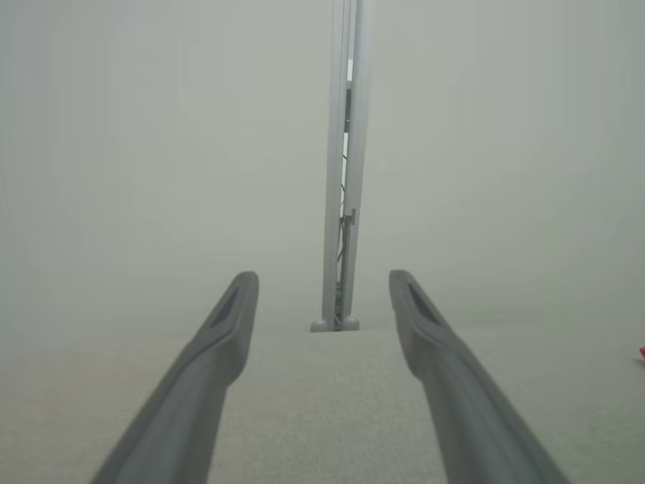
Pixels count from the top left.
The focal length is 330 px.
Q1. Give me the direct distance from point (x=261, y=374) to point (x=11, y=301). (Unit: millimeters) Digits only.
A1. 660

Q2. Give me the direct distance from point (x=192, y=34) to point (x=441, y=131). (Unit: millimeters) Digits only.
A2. 504

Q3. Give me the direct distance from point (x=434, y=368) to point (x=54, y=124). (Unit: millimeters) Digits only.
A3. 780

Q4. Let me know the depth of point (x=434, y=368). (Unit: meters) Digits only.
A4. 0.071

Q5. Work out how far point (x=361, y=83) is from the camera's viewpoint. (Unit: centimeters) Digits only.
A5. 65.0

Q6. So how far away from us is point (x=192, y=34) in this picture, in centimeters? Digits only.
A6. 59.3

